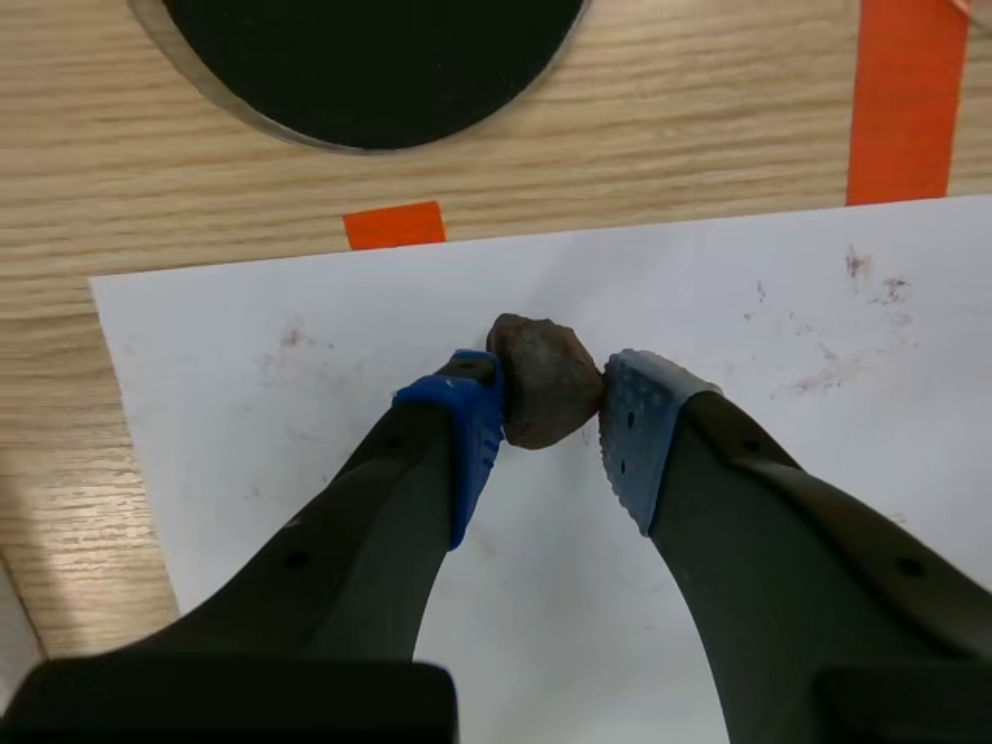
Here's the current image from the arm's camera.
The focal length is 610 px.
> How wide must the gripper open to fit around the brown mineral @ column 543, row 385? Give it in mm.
Approximately 21 mm.
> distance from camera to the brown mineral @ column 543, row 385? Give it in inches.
Roughly 5.2 in.
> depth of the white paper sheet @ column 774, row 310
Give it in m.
Roughly 0.130 m.
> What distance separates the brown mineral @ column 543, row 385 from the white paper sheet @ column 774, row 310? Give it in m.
Approximately 0.052 m.
